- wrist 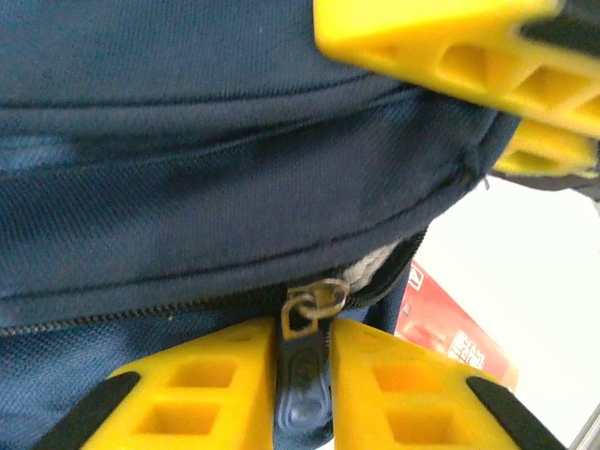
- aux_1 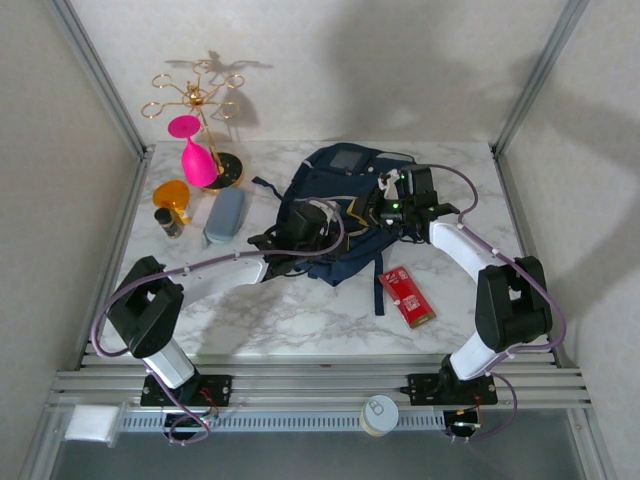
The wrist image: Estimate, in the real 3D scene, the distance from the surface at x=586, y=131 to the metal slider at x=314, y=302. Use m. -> 0.059
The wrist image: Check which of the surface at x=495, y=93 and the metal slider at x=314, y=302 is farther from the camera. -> metal slider at x=314, y=302
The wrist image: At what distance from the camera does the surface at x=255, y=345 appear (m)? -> 0.075
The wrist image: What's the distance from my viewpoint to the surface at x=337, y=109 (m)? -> 0.063
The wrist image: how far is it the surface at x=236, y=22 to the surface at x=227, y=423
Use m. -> 0.063
